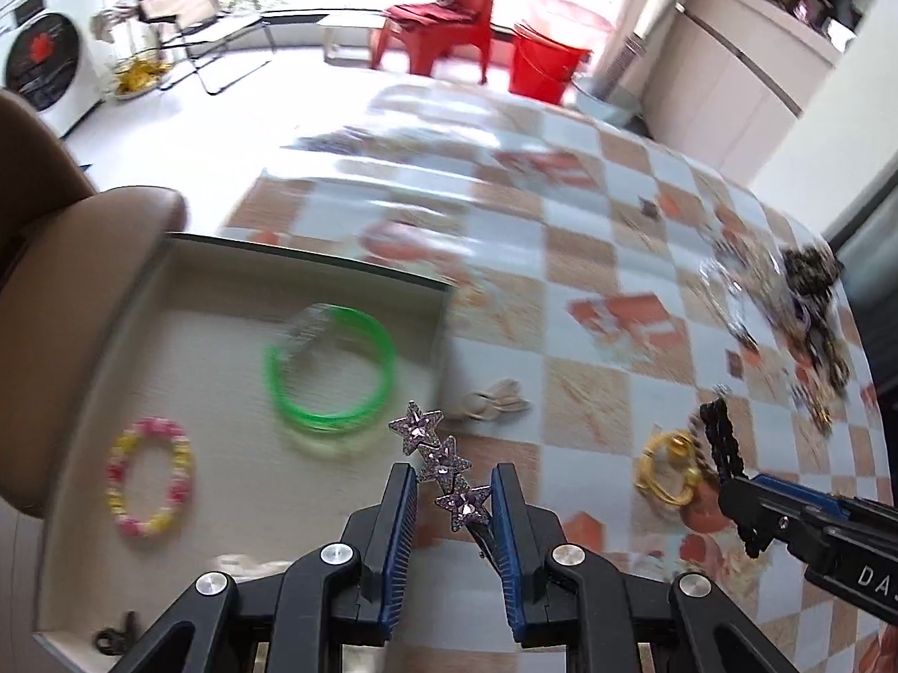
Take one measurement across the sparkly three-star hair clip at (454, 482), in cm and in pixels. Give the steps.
Physical size ~ 4.4 cm
Edges: (407, 409), (481, 525)
Apparent size = sqrt((481 - 407)**2 + (525 - 409)**2) = 138 px
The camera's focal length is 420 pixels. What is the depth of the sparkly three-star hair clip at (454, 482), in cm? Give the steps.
Depth = focal length * physical size / apparent size = 420 * 4.4 / 138 = 13.4 cm
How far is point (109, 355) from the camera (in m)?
0.194
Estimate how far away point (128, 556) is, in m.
0.169
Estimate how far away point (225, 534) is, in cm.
19.0
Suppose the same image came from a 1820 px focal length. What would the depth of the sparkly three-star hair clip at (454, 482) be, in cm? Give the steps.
Depth = focal length * physical size / apparent size = 1820 * 4.4 / 138 = 58.0 cm
